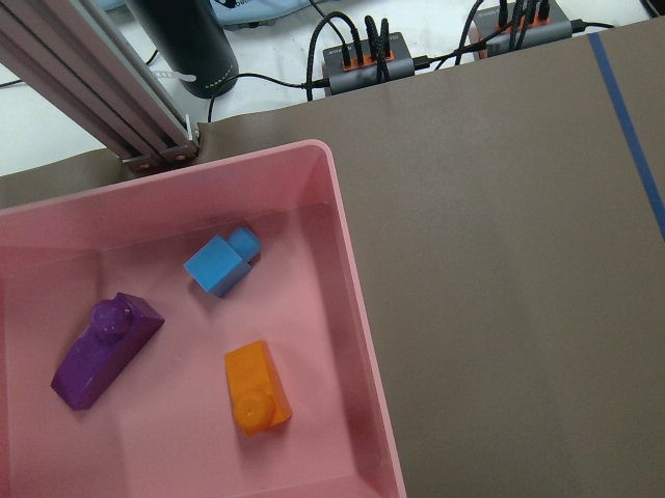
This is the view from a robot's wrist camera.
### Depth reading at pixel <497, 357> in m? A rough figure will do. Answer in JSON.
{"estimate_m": 0.38}

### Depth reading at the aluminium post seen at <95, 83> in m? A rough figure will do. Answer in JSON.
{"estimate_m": 0.32}

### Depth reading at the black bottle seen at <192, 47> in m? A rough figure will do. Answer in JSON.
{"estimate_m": 0.49}

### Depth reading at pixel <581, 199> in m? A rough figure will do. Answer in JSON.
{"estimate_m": 0.40}

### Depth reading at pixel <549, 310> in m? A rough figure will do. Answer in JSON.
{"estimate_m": 0.38}

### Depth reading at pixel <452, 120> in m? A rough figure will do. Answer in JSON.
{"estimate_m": 0.43}

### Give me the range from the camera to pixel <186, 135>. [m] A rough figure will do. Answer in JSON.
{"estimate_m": 0.41}

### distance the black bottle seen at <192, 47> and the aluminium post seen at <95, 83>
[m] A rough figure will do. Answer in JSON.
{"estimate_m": 0.20}

